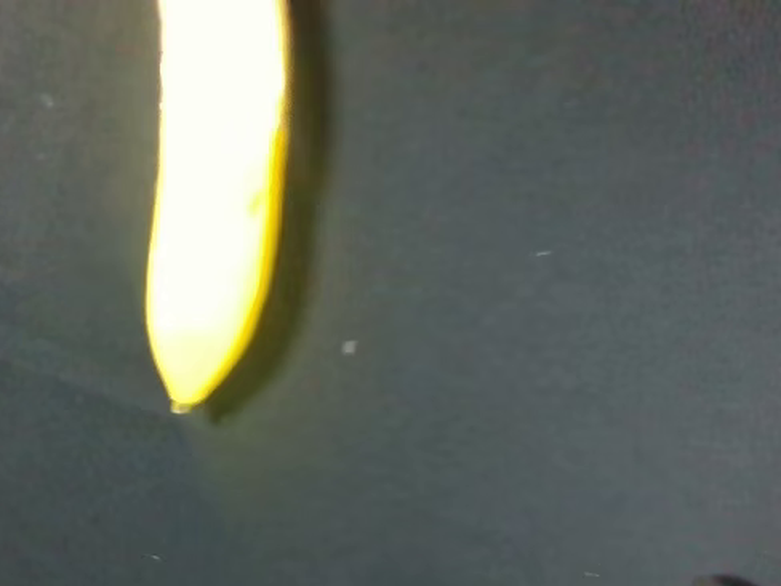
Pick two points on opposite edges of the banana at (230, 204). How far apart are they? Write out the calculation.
True span ≈ 3.3 cm
Endpoints: (156, 202), (281, 207)
Apparent span = √((281 − 156)² + (207 − 202)²) = 125 px
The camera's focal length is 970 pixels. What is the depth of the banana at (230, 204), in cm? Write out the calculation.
Distance from the camera = focal length × true span ÷ apparent span = 970 × 3.3 ÷ 125 = 25.6 cm
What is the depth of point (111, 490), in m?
0.302
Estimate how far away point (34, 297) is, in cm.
29.6
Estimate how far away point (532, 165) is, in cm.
29.4
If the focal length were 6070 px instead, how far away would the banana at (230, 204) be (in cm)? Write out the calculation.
Distance from the camera = focal length × true span ÷ apparent span = 6070 × 3.3 ÷ 125 = 160.2 cm
